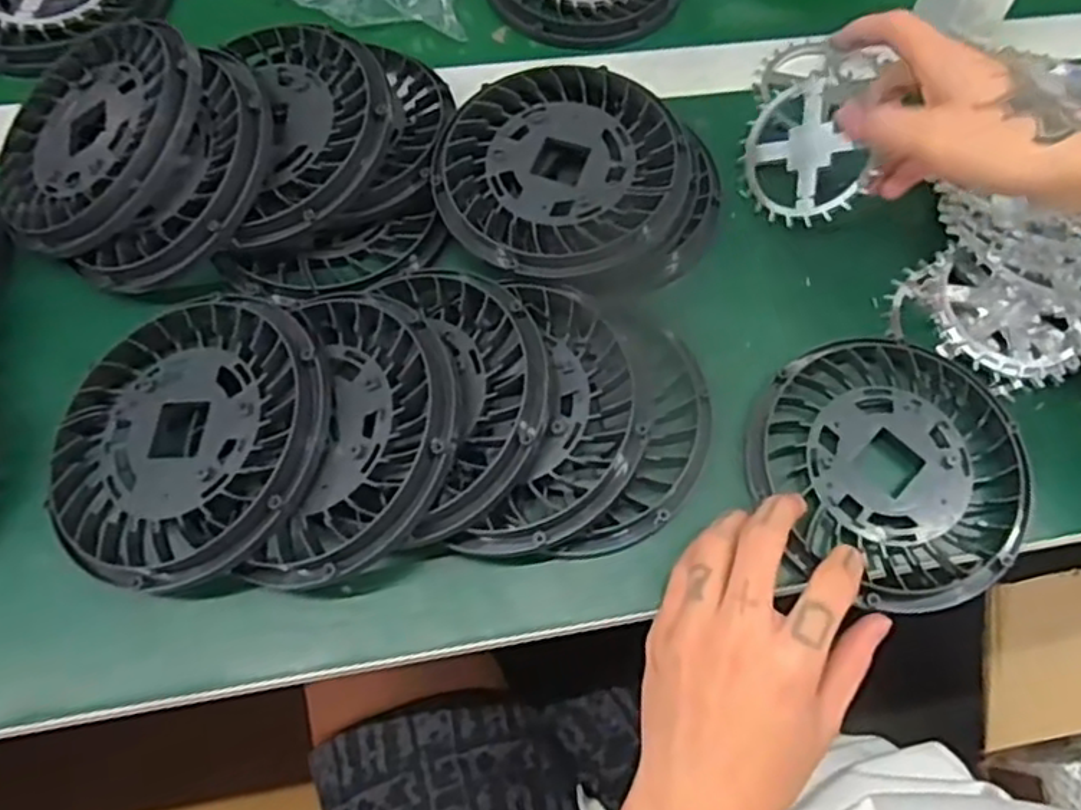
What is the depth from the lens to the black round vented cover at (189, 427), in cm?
36.4
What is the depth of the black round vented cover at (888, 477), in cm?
39.6
